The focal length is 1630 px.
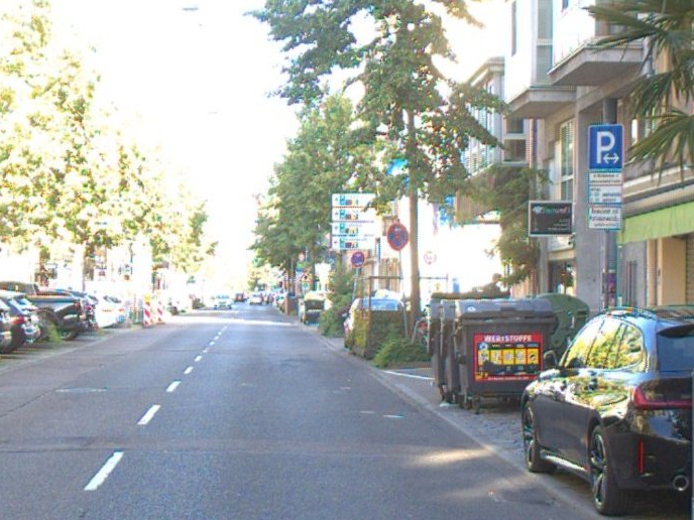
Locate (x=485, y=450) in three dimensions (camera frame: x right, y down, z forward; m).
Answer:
(1.45, 1.91, 17.10)

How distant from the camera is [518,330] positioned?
21491 millimetres

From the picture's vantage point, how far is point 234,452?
52.1ft

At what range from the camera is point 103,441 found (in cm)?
1716

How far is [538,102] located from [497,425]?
19.5 m

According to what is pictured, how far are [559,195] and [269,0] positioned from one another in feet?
29.9

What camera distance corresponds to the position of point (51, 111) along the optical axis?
4518 centimetres

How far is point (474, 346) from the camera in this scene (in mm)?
21377

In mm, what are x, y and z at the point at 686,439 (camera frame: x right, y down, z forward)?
(2283, 1155, 11052)

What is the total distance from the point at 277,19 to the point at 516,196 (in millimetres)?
9751

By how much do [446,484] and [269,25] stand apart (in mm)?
21920

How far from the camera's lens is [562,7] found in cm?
3428

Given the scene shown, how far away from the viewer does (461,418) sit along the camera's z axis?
20.7 meters

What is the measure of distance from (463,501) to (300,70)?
23.8 metres

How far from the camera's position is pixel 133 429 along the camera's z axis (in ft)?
59.2

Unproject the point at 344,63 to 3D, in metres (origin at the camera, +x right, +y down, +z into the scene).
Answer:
(-0.05, -3.92, 34.28)

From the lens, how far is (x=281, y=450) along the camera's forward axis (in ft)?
53.3

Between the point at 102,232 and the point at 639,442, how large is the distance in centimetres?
6316
